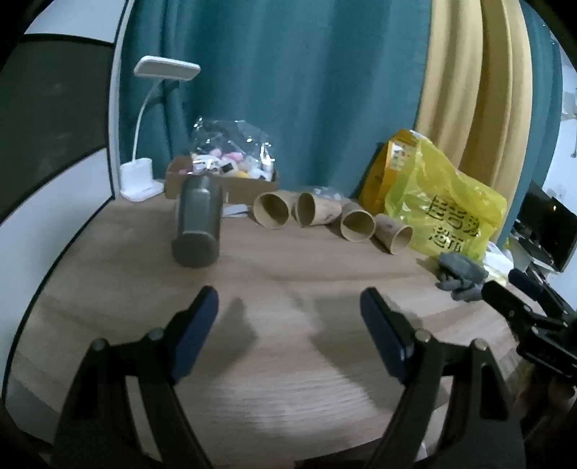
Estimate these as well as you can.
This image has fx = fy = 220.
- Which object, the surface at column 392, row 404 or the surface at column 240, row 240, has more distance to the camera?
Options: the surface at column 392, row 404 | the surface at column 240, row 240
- the surface at column 240, row 240
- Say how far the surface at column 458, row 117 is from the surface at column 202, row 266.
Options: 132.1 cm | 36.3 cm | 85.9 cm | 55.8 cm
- 85.9 cm
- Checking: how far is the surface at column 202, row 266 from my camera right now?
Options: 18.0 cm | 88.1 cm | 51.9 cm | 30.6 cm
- 30.6 cm
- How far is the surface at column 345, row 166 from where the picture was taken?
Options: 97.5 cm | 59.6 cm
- 59.6 cm
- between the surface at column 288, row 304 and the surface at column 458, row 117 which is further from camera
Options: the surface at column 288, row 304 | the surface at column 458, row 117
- the surface at column 458, row 117
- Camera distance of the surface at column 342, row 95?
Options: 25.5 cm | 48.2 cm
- 48.2 cm
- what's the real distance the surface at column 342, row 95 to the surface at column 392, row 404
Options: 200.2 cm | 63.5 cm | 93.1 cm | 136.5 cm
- 63.5 cm
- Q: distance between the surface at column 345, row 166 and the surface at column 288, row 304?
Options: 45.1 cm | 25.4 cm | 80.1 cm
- 45.1 cm
